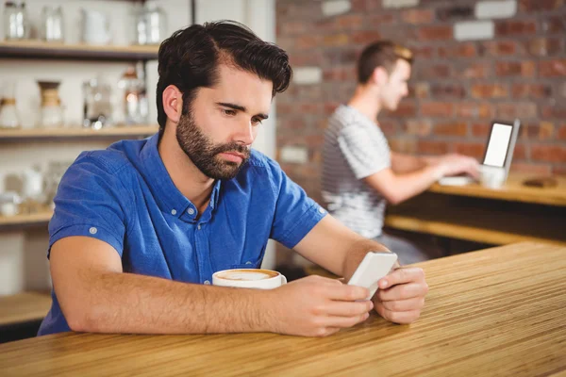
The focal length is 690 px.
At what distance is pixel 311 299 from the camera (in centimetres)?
108

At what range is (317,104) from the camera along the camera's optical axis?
14.0 ft

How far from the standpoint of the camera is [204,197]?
1.57 meters

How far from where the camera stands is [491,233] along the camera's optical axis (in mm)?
2807

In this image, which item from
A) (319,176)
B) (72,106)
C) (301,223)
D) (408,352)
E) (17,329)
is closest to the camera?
(408,352)

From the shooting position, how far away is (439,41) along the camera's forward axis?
3600mm

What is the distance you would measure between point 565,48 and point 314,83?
1.58m

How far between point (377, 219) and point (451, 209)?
0.61m

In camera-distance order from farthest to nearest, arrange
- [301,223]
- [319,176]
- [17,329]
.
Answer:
[319,176] → [17,329] → [301,223]

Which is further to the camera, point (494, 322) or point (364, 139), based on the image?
point (364, 139)

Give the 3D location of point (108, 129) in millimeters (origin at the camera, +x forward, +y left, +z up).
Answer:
(3205, 812, 275)

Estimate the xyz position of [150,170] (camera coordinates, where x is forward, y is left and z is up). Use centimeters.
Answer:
(147, 28, 4)

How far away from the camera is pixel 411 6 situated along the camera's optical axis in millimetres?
3711

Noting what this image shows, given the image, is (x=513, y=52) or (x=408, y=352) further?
(x=513, y=52)

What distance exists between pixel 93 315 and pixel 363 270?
433mm

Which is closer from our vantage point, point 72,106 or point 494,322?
point 494,322

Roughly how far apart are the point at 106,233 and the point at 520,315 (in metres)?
0.76

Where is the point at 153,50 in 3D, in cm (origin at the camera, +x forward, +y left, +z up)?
(333, 63, 67)

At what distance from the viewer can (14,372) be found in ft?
3.05

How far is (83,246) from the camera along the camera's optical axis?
121 centimetres

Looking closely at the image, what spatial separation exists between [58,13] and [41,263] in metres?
1.21

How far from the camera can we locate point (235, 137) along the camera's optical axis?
56.7 inches

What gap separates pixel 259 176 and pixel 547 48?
2101mm
